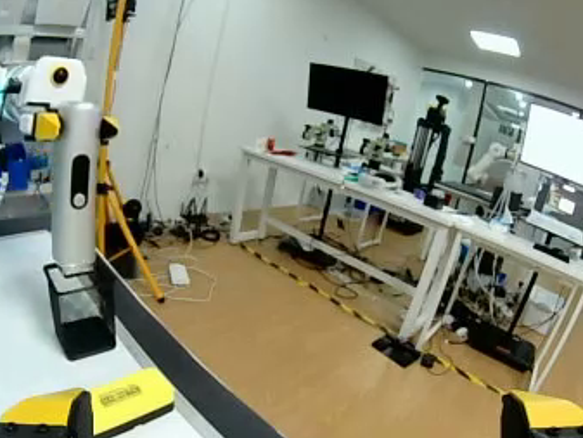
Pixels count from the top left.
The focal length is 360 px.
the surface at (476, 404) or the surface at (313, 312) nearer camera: the surface at (476, 404)
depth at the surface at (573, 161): 5.0 ft
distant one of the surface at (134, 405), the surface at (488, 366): the surface at (488, 366)
